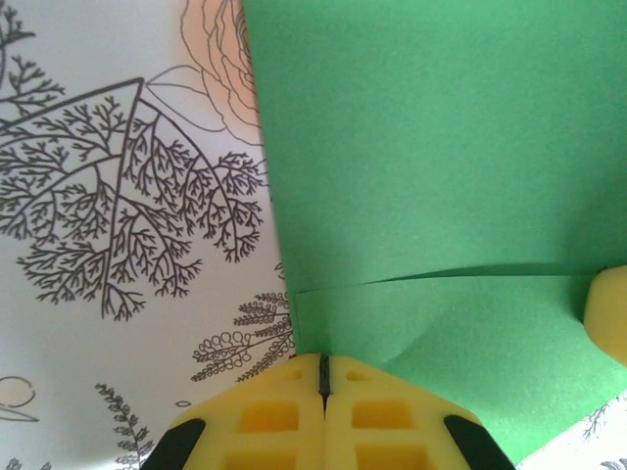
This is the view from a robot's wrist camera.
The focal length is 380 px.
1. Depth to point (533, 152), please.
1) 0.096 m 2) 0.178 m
1) 0.096 m
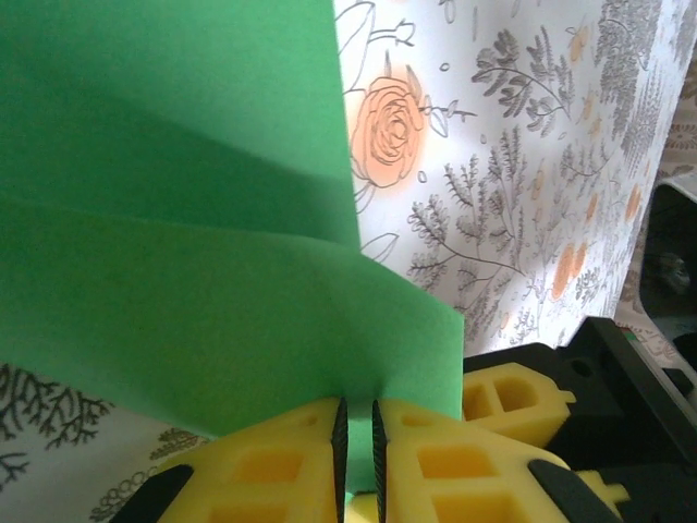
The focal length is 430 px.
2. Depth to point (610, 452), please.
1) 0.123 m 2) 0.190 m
1) 0.123 m
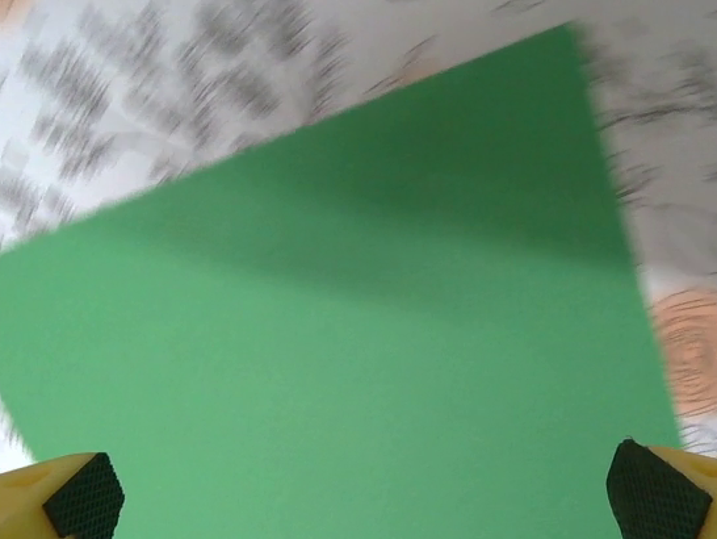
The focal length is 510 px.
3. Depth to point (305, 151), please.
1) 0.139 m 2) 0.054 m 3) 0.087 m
1) 0.139 m
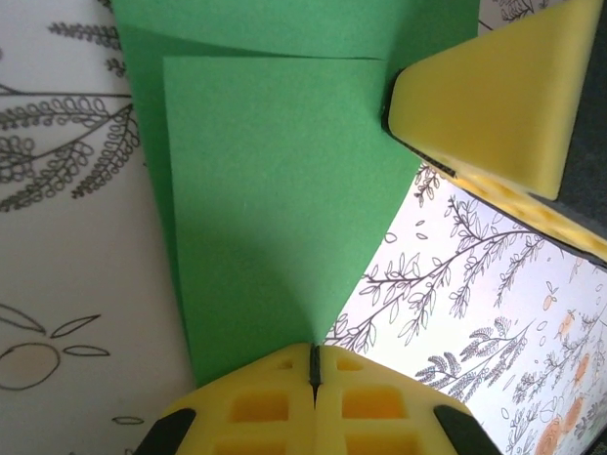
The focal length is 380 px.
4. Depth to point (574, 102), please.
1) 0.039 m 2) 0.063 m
2) 0.063 m
